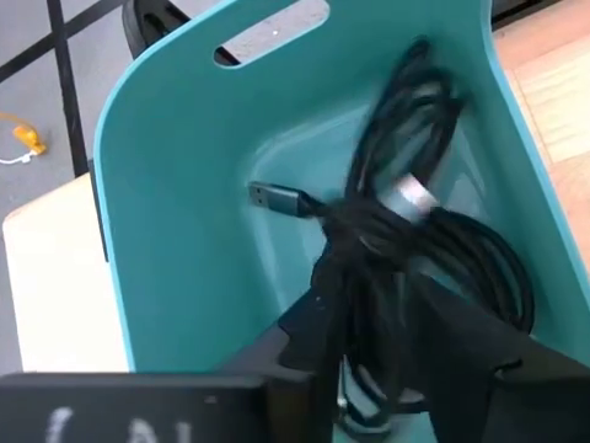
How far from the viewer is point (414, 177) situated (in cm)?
16.1

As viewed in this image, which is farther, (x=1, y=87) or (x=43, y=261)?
(x=1, y=87)

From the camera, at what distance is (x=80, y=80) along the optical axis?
1414 millimetres

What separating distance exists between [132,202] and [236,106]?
0.058 metres

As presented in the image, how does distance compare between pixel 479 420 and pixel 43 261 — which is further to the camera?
pixel 43 261

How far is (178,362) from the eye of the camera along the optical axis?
14.7 centimetres

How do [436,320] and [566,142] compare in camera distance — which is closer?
[436,320]

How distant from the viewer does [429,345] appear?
0.267ft

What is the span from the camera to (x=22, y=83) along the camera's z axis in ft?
5.046

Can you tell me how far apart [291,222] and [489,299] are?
9.6 cm

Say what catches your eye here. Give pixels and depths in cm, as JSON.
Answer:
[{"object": "tray floor", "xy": [285, 256], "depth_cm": 19.6}]

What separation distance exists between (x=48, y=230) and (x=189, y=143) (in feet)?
0.520

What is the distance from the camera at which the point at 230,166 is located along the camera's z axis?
198 millimetres

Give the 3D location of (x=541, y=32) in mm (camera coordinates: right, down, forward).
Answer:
(103, -79, 157)

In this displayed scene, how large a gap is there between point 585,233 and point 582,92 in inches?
2.23

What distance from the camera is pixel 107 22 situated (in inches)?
54.46

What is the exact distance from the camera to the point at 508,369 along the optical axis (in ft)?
0.179

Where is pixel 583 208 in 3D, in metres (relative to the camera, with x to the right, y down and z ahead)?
(0.113, -0.005, 0.145)
